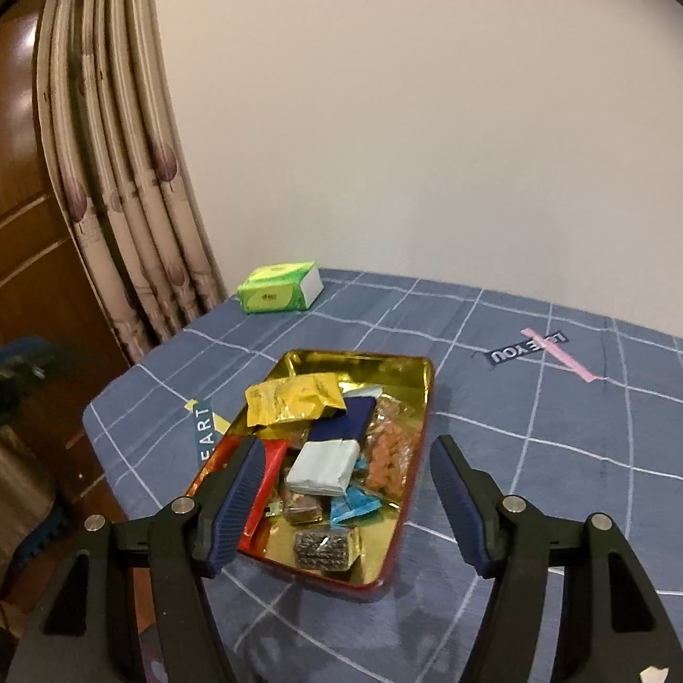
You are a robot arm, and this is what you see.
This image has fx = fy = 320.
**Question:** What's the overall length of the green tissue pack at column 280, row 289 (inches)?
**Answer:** It comes to about 6.4 in.

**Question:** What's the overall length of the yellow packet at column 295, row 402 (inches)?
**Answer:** It comes to about 3.6 in.

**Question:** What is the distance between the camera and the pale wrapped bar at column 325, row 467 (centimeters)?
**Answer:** Roughly 24.7 cm.

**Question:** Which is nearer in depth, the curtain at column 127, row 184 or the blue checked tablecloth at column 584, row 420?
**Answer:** The blue checked tablecloth, it seems.

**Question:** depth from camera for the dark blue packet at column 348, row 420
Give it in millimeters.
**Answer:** 286 mm.

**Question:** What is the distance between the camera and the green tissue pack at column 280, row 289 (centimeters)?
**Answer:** 54.6 cm from the camera.

